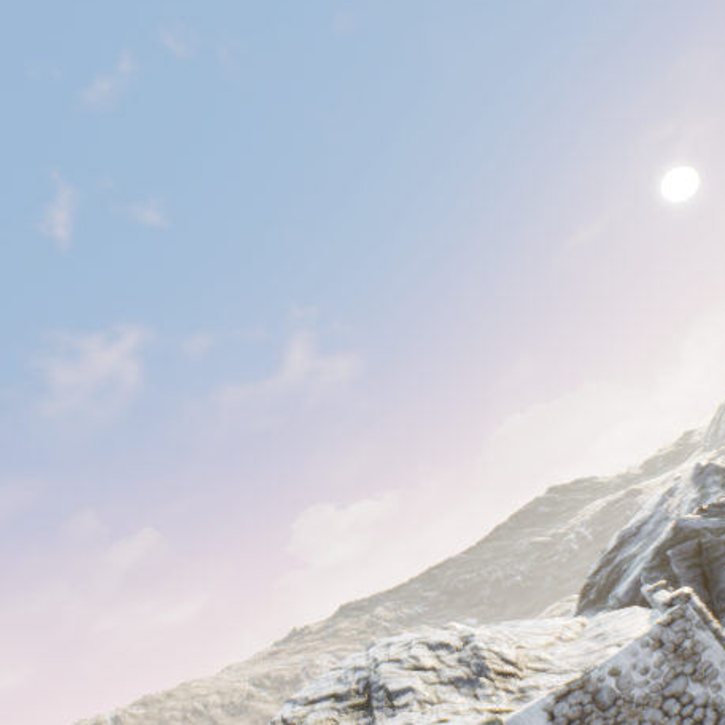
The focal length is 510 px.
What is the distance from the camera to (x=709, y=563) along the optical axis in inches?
766

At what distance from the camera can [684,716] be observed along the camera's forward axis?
32.6 ft

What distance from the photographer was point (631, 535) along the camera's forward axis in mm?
28187

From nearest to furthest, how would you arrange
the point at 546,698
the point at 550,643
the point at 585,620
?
the point at 546,698
the point at 550,643
the point at 585,620

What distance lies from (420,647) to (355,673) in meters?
2.88

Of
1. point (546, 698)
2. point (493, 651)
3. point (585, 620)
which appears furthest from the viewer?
point (585, 620)

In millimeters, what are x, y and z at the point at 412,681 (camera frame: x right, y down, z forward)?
(1769, 11284, 16716)

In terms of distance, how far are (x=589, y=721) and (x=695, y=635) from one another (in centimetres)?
346

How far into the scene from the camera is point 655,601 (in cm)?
1589

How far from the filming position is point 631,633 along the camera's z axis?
16528mm

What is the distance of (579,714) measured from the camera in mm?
9768

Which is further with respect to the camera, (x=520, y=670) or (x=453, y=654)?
(x=453, y=654)

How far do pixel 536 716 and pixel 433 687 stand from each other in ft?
26.3

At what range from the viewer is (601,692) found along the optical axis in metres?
10.1

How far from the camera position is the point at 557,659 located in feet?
56.8

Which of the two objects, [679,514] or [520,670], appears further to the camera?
[679,514]

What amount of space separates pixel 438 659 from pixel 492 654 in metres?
2.19

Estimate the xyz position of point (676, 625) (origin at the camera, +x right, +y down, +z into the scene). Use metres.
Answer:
(7.28, 6.18, 11.12)

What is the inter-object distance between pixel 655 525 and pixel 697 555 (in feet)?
23.5

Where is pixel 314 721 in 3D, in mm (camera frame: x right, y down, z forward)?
(-1627, 12248, 16054)

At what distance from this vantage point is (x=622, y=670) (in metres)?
10.4

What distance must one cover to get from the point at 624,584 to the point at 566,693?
1801 cm

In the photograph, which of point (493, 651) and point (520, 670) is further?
point (493, 651)
